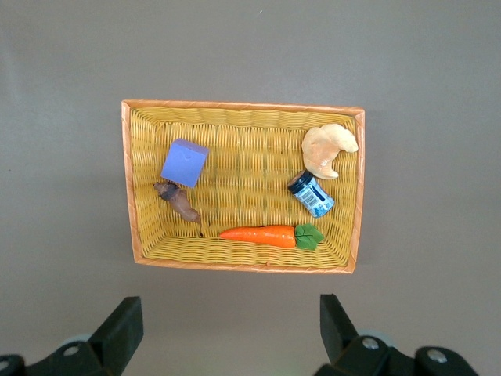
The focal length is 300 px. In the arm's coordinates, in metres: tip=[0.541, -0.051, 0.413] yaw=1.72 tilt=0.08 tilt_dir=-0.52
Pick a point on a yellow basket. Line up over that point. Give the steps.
Yellow basket: pixel (253, 139)
Spot straight below the gripper: (255, 182)
Error right in the image ≈ -0.003 m
Error up in the image ≈ 0.079 m
Image right, in the arm's axes = (cos(yaw), sin(yaw)) = (cos(1.72), sin(1.72)) = (-0.149, 0.989)
Image up, in the arm's axes = (-sin(yaw), cos(yaw)) = (-0.989, -0.149)
Move = error right × image right + error up × image up = -0.003 × (-0.149, 0.989) + 0.079 × (-0.989, -0.149) = (-0.078, -0.015) m
New position = tip + move = (0.541, -0.051) + (-0.078, -0.015) = (0.463, -0.066) m
Distance to move = √((-0.078)² + (-0.015)²) = 0.079 m
Lined up already (within 0.02 m)? 0.079 ≥ 0.02, so no
